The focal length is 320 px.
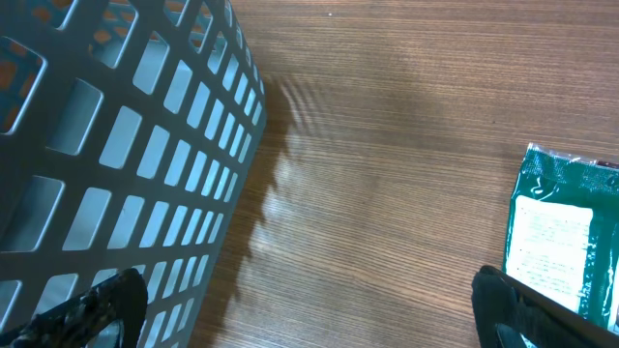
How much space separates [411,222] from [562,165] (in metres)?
0.132

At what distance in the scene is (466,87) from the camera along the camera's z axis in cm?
30.3

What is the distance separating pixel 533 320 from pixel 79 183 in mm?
169

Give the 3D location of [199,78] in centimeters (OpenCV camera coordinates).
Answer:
(-7.4, -6.4, 20.8)

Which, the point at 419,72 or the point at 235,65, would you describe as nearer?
the point at 235,65

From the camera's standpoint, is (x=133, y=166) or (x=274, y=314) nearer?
(x=133, y=166)

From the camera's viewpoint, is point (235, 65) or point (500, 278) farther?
point (235, 65)

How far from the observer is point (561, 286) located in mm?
237

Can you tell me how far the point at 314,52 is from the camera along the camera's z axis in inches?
13.76

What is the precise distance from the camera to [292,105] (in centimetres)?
33.9

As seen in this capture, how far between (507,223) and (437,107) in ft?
0.400

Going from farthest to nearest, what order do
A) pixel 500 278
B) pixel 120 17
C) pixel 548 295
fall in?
pixel 120 17, pixel 548 295, pixel 500 278

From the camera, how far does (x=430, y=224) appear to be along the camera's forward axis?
0.280m

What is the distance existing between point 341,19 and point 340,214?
8.62 inches

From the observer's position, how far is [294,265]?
0.298m

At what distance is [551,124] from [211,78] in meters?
0.292

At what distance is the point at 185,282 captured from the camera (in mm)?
248

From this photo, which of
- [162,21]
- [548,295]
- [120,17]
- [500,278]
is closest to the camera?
[500,278]

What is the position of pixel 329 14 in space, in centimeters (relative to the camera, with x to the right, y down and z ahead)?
(2.1, -18.3, 35.8)

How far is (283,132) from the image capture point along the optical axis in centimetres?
33.4

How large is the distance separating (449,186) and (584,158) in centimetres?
11.3

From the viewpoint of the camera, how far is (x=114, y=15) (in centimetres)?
32.2

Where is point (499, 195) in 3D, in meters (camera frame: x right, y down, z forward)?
(0.165, 0.018, 0.273)
